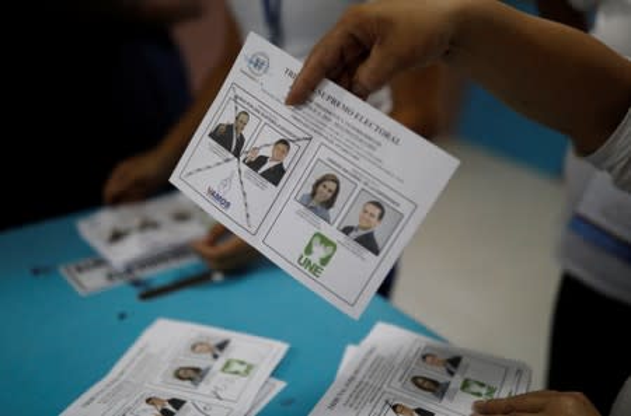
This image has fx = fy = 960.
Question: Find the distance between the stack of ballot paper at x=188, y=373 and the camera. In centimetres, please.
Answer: 102.1 centimetres

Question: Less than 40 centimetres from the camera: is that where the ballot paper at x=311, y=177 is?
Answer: nope

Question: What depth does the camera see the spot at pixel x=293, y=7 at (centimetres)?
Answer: 127.0 centimetres

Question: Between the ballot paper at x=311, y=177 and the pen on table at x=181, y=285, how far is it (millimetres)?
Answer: 352 millimetres

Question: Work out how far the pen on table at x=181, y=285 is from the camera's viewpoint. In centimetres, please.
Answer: 119.9 centimetres

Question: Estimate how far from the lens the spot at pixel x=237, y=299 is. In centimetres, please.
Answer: 117.2 centimetres

